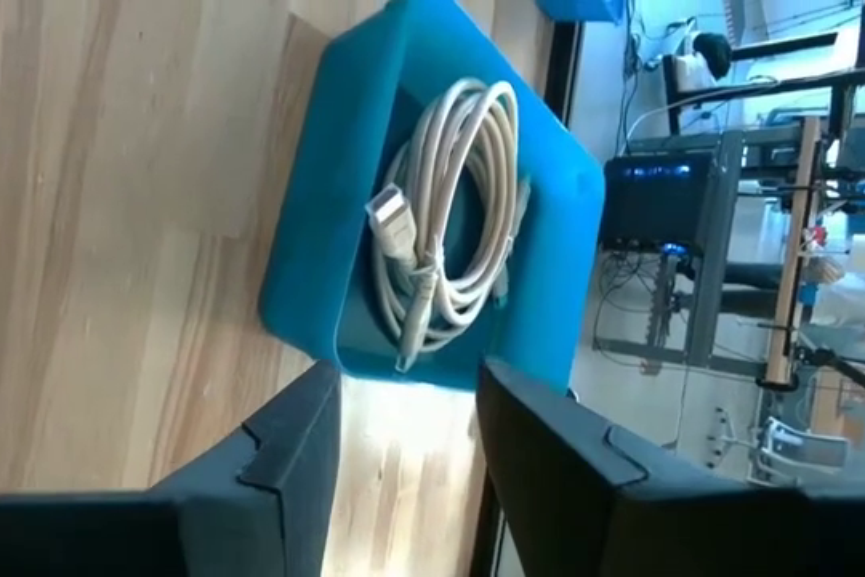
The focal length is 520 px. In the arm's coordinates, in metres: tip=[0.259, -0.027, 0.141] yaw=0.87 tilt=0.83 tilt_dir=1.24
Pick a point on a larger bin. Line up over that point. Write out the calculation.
Larger bin: pixel (311, 289)
Where the gripper would land: (126, 308)
Offset right in the picture ≈ 0.065 m
Offset up in the picture ≈ 0.007 m
Picture right, in the arm's axes = (cos(yaw), sin(yaw)) = (cos(0.87), sin(0.87)) = (0.645, 0.764)
Picture up, in the arm's axes = (-sin(yaw), cos(yaw)) = (-0.764, 0.645)
Move = offset right · picture right + offset up · picture up = 0.065 · (0.645, 0.764) + 0.007 · (-0.764, 0.645) = (0.037, 0.054) m
Goal = tip + move = (0.259, -0.027) + (0.037, 0.054) = (0.296, 0.027) m
Length of the move = √(0.037² + 0.054²) = 0.065 m
Lined up before the move (within 0.02 m)? 0.065 ≥ 0.02, so no
